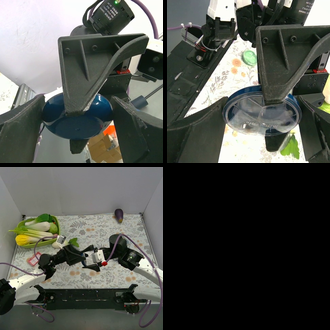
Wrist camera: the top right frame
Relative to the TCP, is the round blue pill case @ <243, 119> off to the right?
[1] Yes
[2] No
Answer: 2
